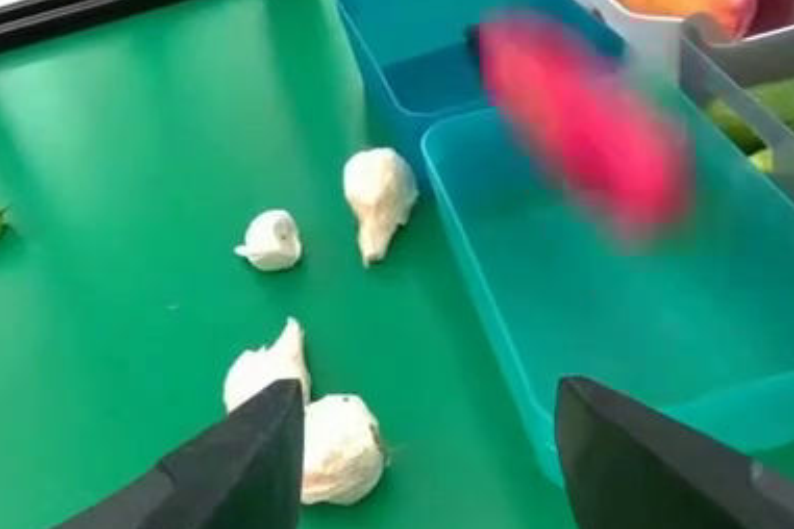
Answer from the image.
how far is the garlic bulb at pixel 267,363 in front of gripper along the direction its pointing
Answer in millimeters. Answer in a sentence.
Along the gripper's pointing direction, the garlic bulb at pixel 267,363 lies ahead of the fingertips by 185 millimetres.
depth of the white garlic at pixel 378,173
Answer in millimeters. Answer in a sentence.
Measured from the camera, the white garlic at pixel 378,173 is 374 millimetres away.
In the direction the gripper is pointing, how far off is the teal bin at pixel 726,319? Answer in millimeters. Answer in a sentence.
Along the gripper's pointing direction, the teal bin at pixel 726,319 lies ahead of the fingertips by 189 millimetres.
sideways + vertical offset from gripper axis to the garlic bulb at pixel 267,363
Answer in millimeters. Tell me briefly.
You'd move 53 millimetres left and 81 millimetres down.
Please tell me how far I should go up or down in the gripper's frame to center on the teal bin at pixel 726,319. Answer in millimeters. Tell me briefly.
It's 61 millimetres down.
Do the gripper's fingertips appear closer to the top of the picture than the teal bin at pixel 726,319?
No.
